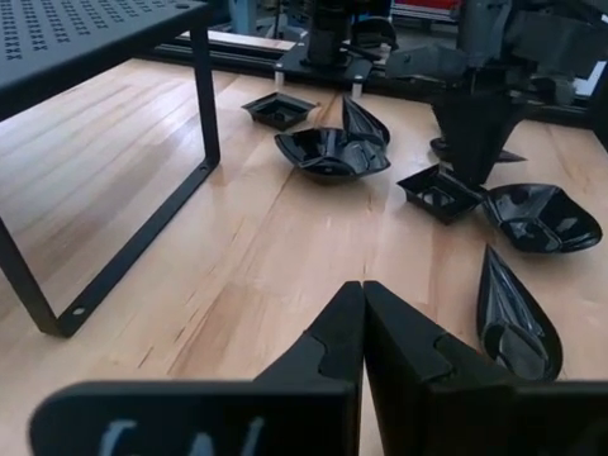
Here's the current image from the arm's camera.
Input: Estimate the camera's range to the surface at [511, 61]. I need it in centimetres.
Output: Depth: 29.5 centimetres.
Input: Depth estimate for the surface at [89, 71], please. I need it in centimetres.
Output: Close to 21.3 centimetres.
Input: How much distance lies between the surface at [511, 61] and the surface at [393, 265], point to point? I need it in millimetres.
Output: It comes to 175 millimetres.
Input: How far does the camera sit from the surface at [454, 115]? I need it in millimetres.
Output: Around 324 millimetres.
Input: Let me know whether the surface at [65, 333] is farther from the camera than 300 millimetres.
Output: no
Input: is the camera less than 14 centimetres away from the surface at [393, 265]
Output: no
